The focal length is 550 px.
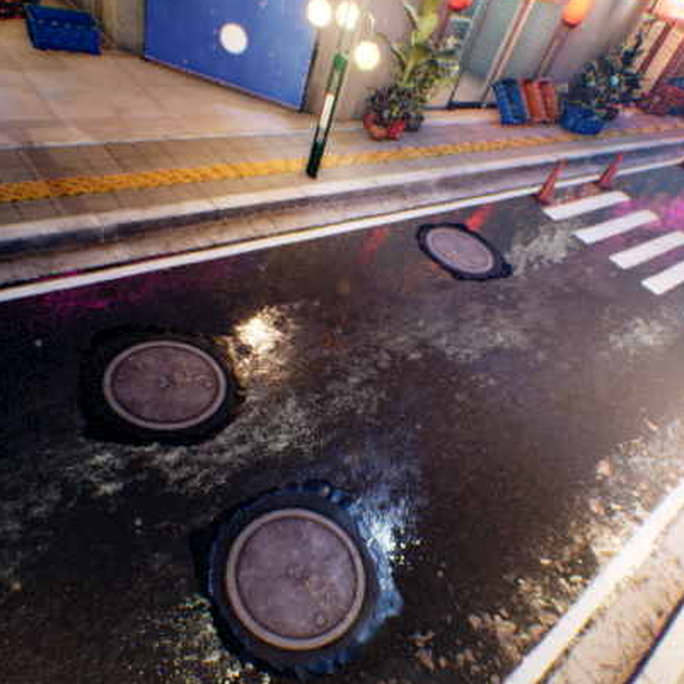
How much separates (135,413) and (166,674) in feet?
6.73

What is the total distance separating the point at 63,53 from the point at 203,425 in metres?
7.16

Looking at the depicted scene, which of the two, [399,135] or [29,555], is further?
[399,135]

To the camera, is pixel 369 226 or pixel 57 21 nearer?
pixel 369 226

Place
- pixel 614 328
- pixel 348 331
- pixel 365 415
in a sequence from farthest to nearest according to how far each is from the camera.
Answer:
pixel 614 328 → pixel 348 331 → pixel 365 415

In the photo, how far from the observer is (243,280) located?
6.28 m

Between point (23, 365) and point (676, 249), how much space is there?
11.1 metres

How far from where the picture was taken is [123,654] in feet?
11.0

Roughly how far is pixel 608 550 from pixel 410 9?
26.8 ft

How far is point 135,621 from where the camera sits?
11.5ft

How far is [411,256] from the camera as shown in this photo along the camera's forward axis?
7.67 meters

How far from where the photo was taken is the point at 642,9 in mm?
13923

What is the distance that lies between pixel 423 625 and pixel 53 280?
15.2 feet

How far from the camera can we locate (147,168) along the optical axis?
700cm

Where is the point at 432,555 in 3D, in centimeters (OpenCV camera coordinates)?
(75, 176, 443)

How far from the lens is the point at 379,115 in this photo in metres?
9.70

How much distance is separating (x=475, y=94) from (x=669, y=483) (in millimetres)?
10659

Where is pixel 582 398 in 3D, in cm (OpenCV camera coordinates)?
(289, 68, 647)

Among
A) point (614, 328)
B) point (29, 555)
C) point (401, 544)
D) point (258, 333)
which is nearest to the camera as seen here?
point (29, 555)

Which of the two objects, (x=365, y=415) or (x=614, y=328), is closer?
(x=365, y=415)

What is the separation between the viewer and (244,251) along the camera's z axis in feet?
21.9

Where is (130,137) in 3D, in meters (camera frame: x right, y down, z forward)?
(-2.81, -2.71, 7.42)

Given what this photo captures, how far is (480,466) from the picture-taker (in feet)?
17.3
